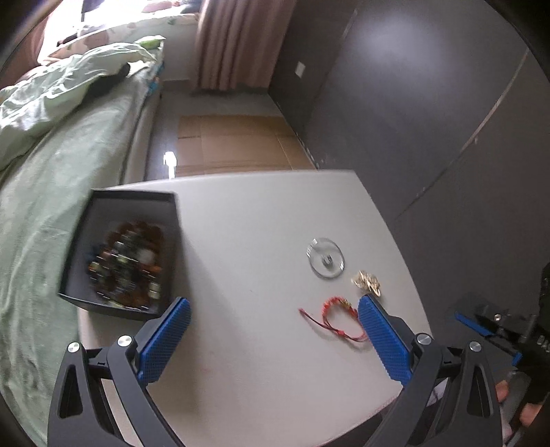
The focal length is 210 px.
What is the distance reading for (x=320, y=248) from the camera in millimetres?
266

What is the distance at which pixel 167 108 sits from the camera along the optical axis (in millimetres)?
1065

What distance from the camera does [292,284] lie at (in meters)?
0.232

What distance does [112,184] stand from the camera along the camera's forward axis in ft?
1.046

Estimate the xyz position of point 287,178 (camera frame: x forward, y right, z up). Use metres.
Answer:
(0.314, 0.020, 0.087)

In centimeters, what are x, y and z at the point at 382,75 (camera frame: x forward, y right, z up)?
(53.5, 39.9, 59.0)

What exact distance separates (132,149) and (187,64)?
3.701ft

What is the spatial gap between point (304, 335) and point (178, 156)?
96.3 centimetres

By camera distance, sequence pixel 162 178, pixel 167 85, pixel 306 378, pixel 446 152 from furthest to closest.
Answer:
1. pixel 167 85
2. pixel 162 178
3. pixel 446 152
4. pixel 306 378

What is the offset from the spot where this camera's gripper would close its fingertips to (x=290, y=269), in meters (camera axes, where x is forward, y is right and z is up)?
(0.110, 0.018, -0.004)

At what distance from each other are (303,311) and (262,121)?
125.6 cm

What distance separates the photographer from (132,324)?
0.523ft

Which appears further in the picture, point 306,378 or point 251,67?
point 251,67

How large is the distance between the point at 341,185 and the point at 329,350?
0.848 feet

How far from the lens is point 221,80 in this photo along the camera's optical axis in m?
1.156

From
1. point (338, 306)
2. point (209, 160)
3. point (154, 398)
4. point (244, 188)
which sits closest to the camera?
point (154, 398)

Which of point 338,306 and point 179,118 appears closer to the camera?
point 338,306

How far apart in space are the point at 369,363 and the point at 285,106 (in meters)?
1.462

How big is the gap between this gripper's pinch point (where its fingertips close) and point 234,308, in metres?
0.091

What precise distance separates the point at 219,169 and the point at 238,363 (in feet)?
2.836

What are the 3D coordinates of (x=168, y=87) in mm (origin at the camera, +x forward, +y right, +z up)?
(1155, -801, 1116)

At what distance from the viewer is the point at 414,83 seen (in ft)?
1.424

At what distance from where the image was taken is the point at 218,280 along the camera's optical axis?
8.37 inches

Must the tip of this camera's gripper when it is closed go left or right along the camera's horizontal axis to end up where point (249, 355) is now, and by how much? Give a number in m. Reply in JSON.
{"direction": "left", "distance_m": 0.024}

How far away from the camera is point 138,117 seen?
54.5cm

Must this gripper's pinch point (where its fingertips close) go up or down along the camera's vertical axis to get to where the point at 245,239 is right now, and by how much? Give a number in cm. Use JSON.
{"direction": "up", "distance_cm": 3.0}

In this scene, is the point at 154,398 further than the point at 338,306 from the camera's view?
No
